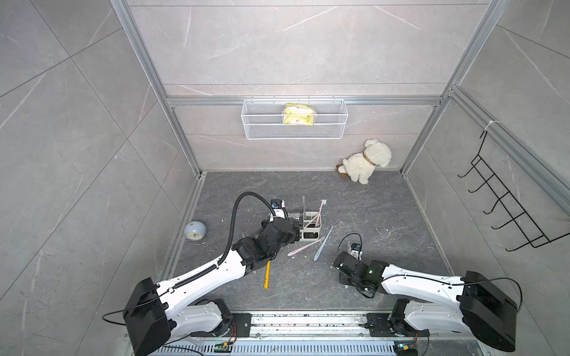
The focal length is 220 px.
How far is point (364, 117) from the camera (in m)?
1.02
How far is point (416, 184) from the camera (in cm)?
119.3
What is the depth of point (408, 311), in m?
0.63
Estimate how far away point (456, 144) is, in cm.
87.8
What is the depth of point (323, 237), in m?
0.96
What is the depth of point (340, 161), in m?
1.20
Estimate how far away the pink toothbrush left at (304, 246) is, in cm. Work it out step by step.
Actual span ≈ 17.5 cm
Edges: (286, 255), (322, 238)
Span in pixels = √((322 − 286)² + (255 − 238)²) = 40 px
Distance = focal length × actual span / span in pixels = 220 × 17.5 / 40 = 96.2 cm
